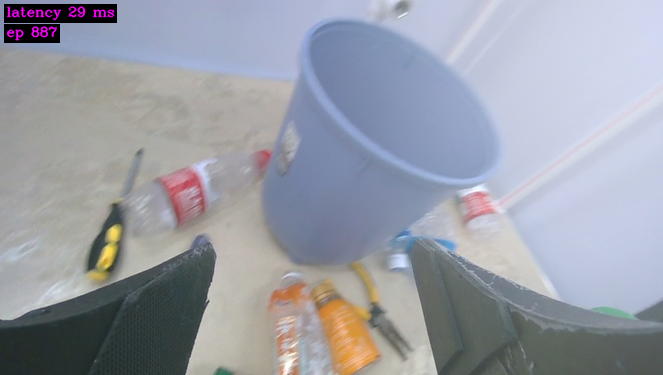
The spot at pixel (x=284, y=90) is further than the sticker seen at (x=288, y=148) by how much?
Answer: 347 millimeters
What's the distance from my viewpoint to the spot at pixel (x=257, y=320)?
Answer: 430 millimeters
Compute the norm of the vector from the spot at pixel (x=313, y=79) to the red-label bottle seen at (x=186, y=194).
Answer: 233 millimeters
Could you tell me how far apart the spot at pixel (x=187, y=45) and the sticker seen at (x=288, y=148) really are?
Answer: 402 millimeters
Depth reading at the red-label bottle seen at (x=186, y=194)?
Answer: 422 millimeters
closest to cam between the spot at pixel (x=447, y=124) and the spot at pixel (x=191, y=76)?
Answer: the spot at pixel (x=447, y=124)
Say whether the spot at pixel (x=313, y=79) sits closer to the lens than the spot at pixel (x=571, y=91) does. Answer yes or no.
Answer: yes
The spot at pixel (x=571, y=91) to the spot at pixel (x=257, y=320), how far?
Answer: 770 millimeters
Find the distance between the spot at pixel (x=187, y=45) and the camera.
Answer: 621 millimeters
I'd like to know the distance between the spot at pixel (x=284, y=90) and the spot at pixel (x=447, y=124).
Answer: 391 millimeters
